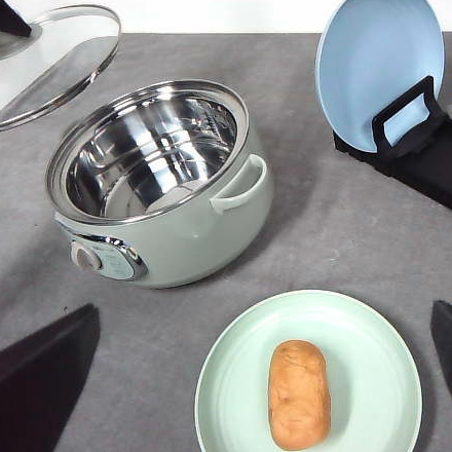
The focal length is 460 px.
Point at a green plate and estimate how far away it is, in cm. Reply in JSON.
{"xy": [235, 372], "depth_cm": 45.4}
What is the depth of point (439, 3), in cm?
75.4
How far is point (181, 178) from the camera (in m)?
0.64
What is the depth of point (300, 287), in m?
0.51
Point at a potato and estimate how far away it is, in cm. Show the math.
Pixel: (300, 392)
Edge pixels: (268, 395), (329, 395)
Span in pixels = 329 − 268 = 61 px
True span ≈ 5.0 cm
Distance from the camera = focal length × true span / span in pixels = 460 × 5.0 / 61 = 37.7 cm
